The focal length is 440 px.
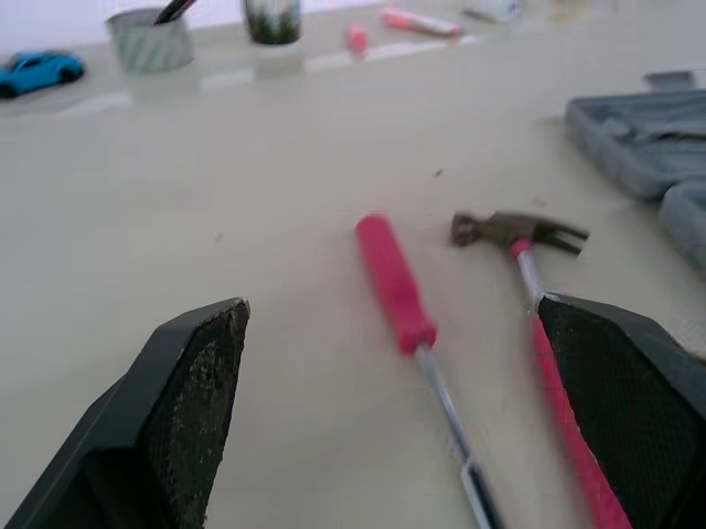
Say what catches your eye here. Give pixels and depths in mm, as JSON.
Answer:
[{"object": "screwdriver", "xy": [399, 288], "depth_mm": 214}]

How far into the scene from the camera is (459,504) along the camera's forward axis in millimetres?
149

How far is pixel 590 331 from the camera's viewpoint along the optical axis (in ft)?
0.267

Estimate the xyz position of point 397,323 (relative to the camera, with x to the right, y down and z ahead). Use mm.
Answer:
(20, 26, 204)

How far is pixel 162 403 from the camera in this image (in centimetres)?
6.0

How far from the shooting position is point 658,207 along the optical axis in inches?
10.91

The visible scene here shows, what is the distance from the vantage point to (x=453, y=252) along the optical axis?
0.247 m

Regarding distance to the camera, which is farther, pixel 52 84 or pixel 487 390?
pixel 52 84

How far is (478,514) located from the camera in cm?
14.6

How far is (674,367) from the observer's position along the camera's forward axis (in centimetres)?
6.4

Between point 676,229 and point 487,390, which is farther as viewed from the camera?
point 676,229

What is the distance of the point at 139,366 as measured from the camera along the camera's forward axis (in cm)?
6.7

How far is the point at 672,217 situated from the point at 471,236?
12.0 centimetres

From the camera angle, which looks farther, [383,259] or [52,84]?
[52,84]

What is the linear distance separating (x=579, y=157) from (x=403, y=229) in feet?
0.544

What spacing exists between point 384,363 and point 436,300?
4.7 centimetres

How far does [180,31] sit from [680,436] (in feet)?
1.791

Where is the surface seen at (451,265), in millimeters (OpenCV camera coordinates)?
(53, -1, 241)
